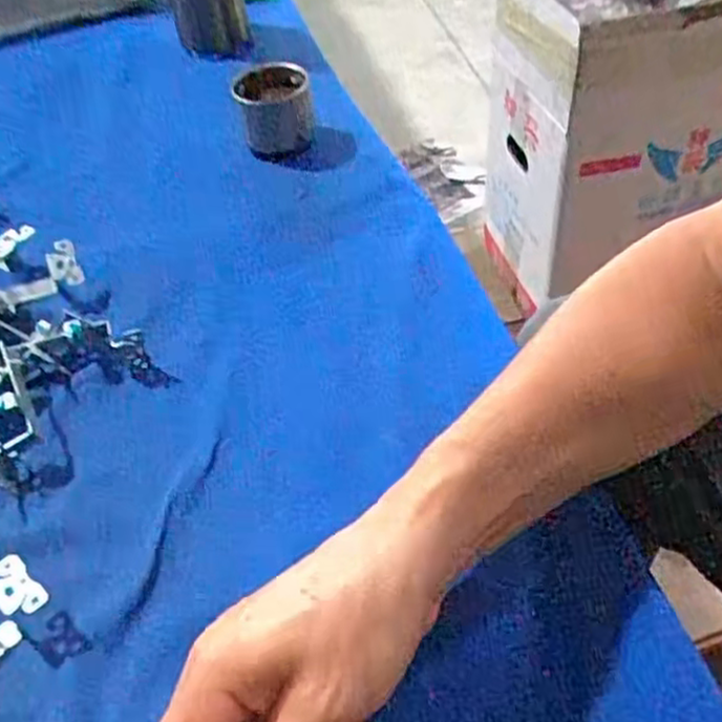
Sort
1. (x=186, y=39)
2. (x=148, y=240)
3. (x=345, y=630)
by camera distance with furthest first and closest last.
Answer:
(x=186, y=39), (x=148, y=240), (x=345, y=630)

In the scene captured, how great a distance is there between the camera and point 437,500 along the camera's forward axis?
30.3 centimetres

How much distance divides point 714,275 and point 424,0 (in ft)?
6.93

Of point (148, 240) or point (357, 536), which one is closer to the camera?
point (357, 536)

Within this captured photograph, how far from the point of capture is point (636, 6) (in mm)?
1073

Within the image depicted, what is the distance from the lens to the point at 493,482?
1.069ft

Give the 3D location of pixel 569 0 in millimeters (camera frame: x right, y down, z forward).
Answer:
(299, -518, 1103)

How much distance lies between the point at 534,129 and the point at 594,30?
0.719 feet

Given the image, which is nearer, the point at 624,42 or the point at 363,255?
the point at 363,255

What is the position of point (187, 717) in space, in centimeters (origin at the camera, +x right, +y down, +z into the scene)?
(-6.1, 12.6, 27.2)

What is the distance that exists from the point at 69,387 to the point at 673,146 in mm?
901

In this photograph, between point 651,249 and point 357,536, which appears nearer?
point 357,536

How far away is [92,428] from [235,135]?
286 millimetres

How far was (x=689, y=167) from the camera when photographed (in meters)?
1.09

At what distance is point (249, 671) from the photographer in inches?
10.59

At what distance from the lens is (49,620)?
374 millimetres

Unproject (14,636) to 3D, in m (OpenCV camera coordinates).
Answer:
(-0.166, 0.132, 0.368)

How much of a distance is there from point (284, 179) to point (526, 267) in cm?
70.4

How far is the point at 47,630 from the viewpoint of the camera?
372mm

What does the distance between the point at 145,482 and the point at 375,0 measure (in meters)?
2.39

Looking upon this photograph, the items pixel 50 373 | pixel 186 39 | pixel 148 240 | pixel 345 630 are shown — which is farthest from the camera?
pixel 186 39

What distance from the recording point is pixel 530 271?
48.80 inches

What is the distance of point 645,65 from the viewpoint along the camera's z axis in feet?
3.10
